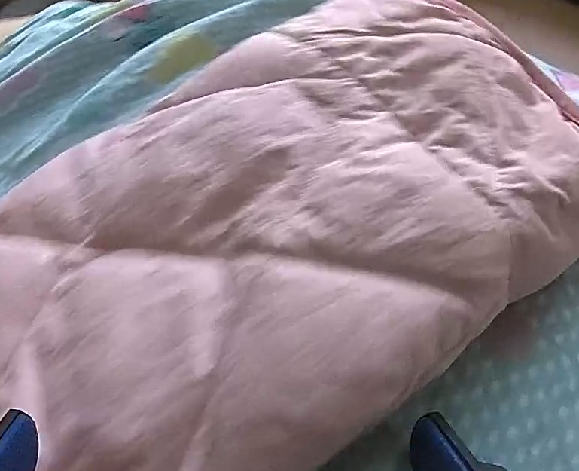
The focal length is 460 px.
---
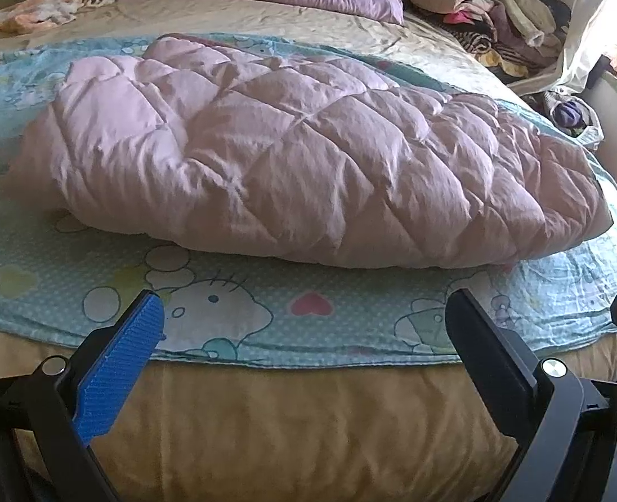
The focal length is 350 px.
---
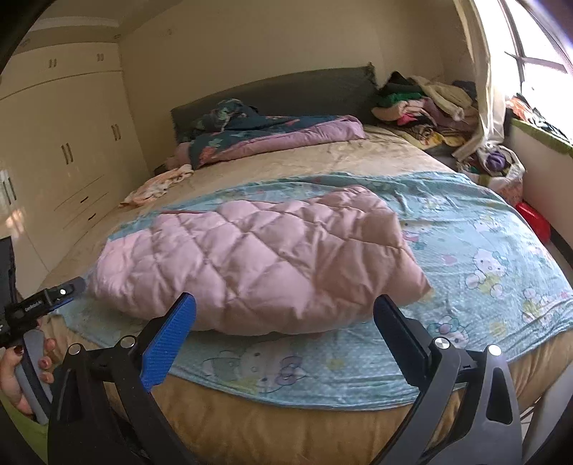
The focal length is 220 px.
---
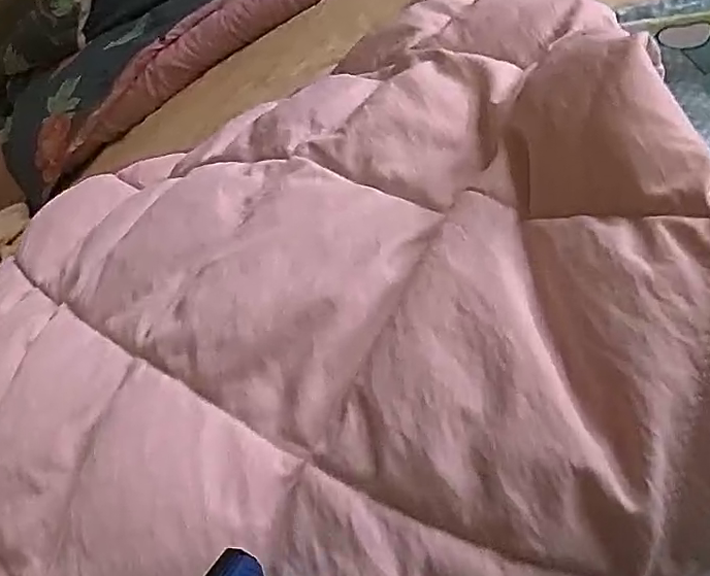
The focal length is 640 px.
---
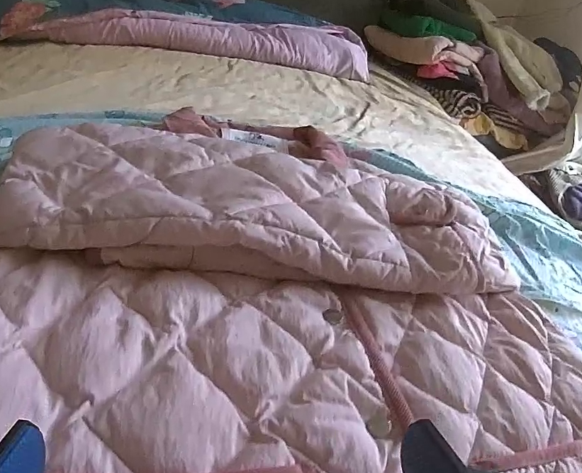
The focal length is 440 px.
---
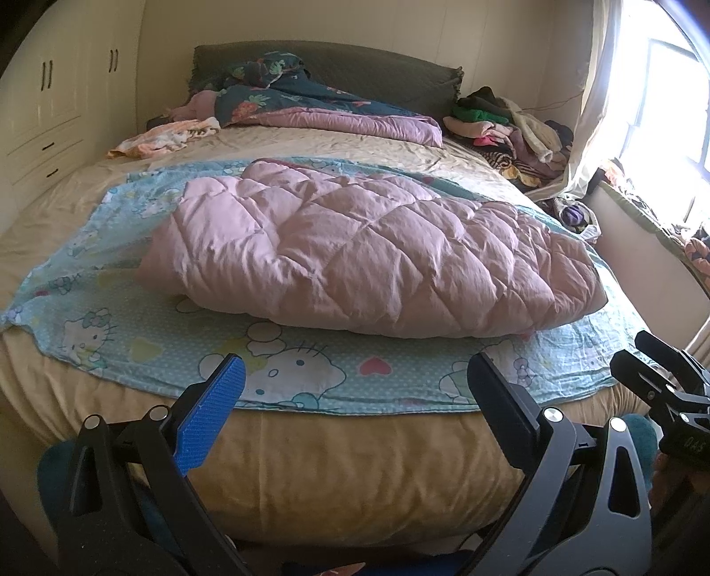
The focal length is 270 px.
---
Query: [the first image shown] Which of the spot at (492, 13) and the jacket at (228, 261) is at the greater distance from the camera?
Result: spot at (492, 13)
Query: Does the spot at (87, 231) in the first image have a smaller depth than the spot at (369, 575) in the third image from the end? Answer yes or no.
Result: No.
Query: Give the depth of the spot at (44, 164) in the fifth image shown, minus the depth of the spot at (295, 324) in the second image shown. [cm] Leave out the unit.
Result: 7.5
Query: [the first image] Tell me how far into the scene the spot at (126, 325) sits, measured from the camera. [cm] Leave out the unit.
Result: 10.7
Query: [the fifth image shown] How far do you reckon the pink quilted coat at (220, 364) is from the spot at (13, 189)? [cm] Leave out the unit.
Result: 20.8
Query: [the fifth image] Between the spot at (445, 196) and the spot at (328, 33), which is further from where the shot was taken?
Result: spot at (328, 33)
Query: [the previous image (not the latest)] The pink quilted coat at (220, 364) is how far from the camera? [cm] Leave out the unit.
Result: 23.7
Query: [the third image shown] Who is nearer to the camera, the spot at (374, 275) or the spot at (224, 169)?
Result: spot at (374, 275)
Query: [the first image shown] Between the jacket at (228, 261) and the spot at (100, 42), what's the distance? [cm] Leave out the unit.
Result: 18.5
